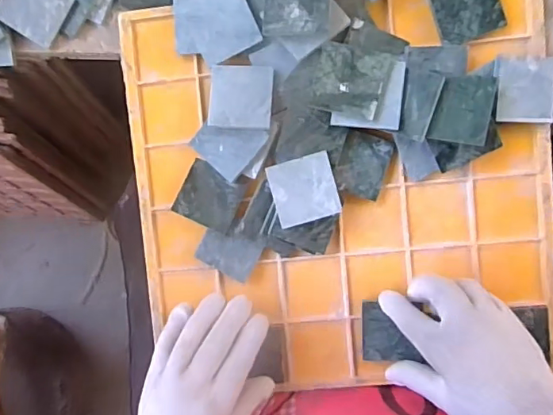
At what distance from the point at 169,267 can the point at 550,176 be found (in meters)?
0.32

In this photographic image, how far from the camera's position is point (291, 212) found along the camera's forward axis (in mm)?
404

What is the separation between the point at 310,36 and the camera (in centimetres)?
38.9

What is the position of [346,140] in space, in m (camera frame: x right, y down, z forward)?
(0.054, -0.053, 0.411)

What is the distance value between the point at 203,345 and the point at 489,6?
1.100 ft

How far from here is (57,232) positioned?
94.2cm

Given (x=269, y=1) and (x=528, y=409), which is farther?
(x=269, y=1)

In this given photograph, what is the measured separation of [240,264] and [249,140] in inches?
4.01

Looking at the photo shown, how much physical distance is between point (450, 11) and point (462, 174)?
125mm

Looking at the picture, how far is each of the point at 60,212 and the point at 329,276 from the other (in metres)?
0.65

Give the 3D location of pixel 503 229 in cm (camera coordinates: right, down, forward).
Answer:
(18.0, 1.8, 42.6)

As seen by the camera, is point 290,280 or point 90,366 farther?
point 90,366

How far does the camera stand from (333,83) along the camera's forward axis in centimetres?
38.8

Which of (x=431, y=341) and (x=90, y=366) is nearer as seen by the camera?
(x=431, y=341)

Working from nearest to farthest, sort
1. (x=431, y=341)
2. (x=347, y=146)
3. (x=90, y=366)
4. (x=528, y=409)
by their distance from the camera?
(x=528, y=409)
(x=431, y=341)
(x=347, y=146)
(x=90, y=366)

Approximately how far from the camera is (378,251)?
1.418ft

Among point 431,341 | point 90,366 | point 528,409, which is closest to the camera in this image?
point 528,409

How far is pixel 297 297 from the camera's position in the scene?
43.7 centimetres

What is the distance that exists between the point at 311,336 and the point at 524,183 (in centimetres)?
20.9

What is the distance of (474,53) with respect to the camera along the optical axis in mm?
410

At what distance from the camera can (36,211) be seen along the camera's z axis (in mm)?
918

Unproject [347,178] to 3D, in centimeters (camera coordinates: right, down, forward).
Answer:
(5.6, -2.3, 42.0)

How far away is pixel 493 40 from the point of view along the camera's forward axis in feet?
1.35
